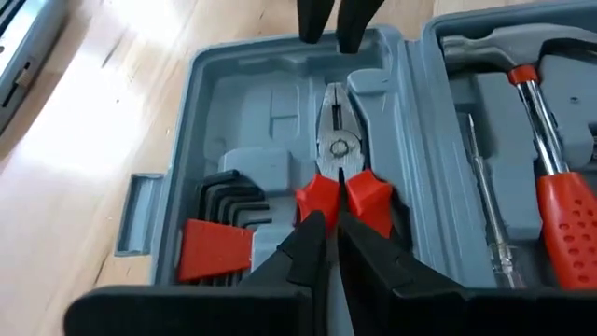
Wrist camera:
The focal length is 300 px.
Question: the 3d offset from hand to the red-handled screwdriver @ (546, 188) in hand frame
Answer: Move the gripper 3.7 inches right, 0.2 inches up and 0.8 inches forward.

